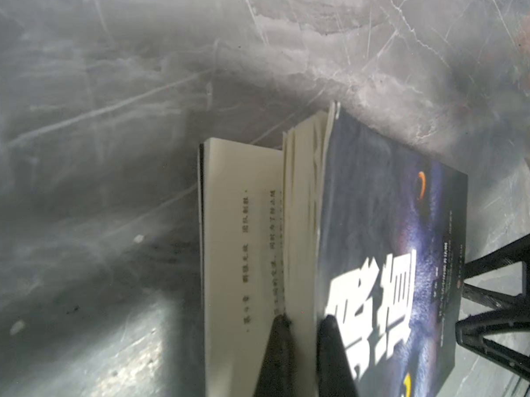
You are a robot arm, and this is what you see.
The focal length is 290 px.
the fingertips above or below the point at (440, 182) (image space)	Below
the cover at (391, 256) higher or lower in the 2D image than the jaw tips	Higher
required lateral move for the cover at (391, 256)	Right
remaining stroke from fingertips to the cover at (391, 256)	4.5 cm
